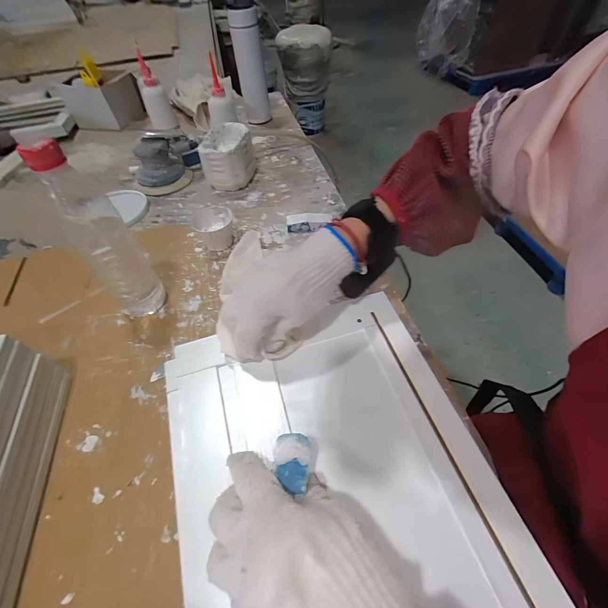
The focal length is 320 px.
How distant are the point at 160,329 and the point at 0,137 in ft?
2.584

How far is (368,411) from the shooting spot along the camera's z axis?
0.282 metres

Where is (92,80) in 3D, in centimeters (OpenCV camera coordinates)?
(-49.8, -52.8, 74.7)

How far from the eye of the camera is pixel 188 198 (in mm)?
619

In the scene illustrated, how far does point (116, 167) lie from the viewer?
697mm

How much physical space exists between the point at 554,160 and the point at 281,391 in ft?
0.866

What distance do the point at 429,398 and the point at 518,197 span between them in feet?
0.578

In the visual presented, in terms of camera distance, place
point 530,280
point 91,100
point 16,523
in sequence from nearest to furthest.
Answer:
point 16,523 → point 91,100 → point 530,280

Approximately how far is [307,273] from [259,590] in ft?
0.656

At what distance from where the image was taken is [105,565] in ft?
0.874

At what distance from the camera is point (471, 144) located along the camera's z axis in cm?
25.7

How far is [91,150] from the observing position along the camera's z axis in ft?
2.506

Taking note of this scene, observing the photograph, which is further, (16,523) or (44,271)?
(44,271)

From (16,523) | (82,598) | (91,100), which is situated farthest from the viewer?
(91,100)

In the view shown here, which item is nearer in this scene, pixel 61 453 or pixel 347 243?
pixel 347 243

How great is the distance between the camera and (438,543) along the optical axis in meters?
0.221

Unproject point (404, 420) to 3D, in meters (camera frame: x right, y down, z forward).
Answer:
(0.087, 0.101, 0.274)

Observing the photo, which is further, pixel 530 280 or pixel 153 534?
pixel 530 280

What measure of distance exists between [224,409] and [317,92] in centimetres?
255.6

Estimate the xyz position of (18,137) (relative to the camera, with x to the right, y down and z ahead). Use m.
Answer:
(-0.706, -0.413, 0.783)

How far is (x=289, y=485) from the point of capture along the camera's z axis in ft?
0.701

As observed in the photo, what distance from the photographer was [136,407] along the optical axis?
35.1 cm

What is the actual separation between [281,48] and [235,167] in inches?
79.07
